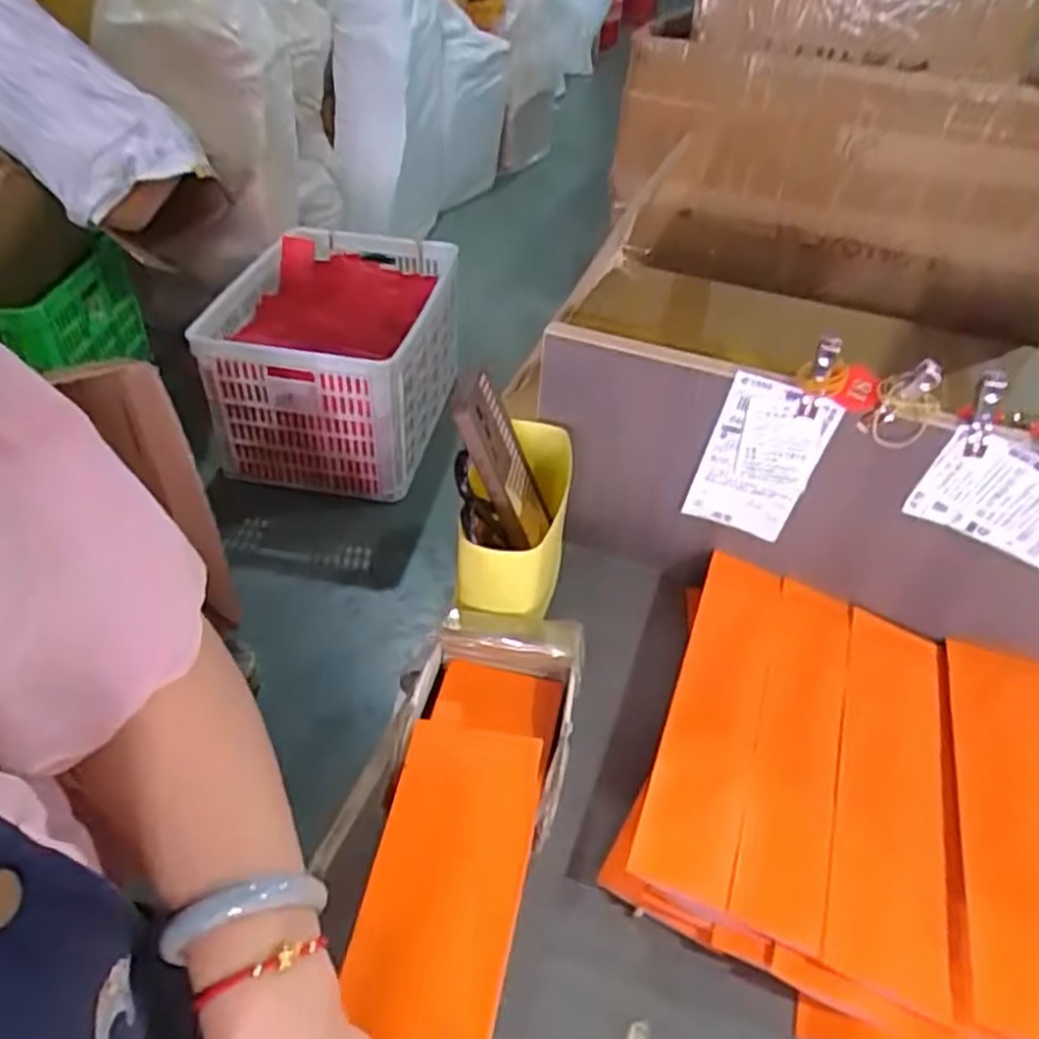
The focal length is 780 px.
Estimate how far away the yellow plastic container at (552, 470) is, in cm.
58.2
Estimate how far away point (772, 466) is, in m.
0.567
